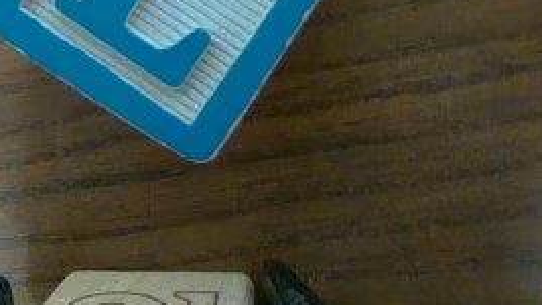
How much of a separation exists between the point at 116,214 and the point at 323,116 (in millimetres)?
34

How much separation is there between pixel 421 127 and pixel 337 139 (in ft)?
0.037

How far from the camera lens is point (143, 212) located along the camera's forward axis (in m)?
0.101

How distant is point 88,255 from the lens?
0.334 feet

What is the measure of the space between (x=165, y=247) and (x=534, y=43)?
59 mm

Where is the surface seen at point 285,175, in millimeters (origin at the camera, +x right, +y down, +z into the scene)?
(2, 3, 100)

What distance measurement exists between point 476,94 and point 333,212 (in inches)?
0.99

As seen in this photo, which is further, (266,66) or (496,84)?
(496,84)

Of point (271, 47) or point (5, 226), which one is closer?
point (271, 47)

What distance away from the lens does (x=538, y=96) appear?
9.8 centimetres

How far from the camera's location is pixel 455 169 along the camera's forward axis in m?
0.100

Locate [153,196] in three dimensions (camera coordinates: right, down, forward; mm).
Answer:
(-18, 7, 100)

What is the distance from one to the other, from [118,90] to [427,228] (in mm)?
53

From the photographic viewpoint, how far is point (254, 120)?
0.098 m

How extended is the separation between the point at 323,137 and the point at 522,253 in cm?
3.1

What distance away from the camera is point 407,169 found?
0.100 m

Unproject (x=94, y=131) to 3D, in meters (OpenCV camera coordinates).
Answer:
(-0.027, -0.003, 0.099)

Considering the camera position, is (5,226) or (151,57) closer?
(151,57)

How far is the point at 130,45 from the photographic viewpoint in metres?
0.067

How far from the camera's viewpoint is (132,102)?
0.221 feet

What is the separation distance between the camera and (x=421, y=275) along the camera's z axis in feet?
0.335
